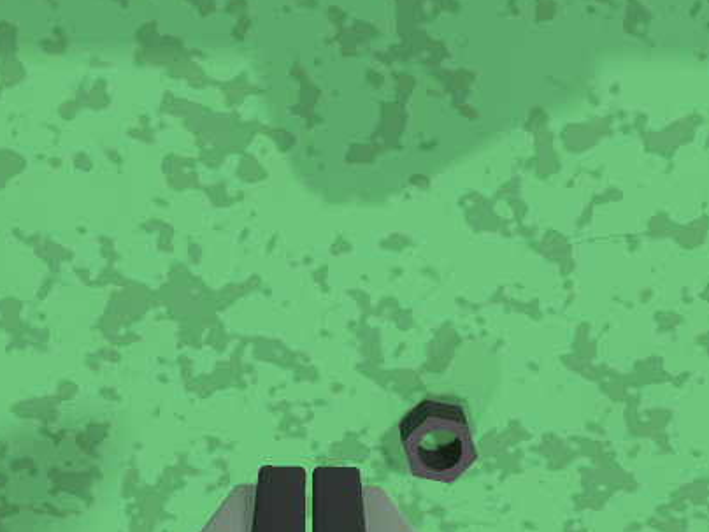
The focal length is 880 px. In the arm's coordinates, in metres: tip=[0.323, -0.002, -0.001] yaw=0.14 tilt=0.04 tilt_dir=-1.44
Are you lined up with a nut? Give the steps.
Nut: pixel (443, 459)
Where the gripper would land: (311, 268)
Error right in the image ≈ 0.026 m
Error up in the image ≈ -0.037 m
Image right, in the arm's axes = (cos(yaw), sin(yaw)) = (cos(0.14), sin(0.14)) = (0.990, 0.140)
Image up, in the arm's axes = (-sin(yaw), cos(yaw)) = (-0.140, 0.990)
Move = error right * image right + error up * image up = 0.026 * (0.990, 0.140) + (-0.037) * (-0.140, 0.990) = (0.031, -0.033) m
New position = tip + move = (0.323, -0.002) + (0.031, -0.033) = (0.354, -0.035) m
Distance to move = sqrt(0.031^2 + (-0.033)^2) = 0.045 m
Lined up (within 0.02 m)? 0.045 >= 0.02, so no
